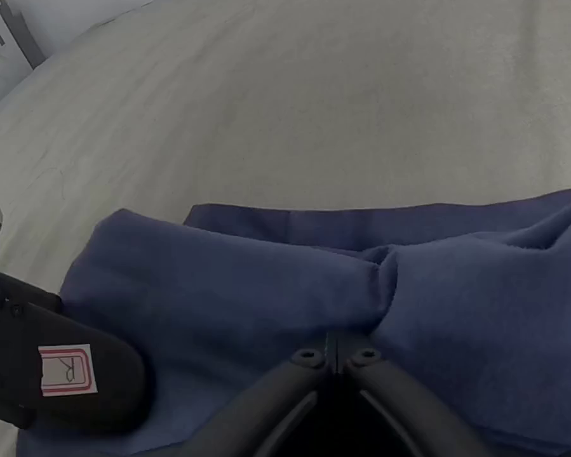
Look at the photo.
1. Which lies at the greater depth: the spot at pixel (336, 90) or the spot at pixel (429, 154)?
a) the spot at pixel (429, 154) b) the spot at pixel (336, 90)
b
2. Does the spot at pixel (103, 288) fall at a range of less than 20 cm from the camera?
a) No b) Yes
b
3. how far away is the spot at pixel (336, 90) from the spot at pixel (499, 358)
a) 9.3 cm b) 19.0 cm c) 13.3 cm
b
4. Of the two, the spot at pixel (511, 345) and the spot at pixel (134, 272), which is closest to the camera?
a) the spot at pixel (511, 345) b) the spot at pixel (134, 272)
a
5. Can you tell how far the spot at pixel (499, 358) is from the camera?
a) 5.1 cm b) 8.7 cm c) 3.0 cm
b
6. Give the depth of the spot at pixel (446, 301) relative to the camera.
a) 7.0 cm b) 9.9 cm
b
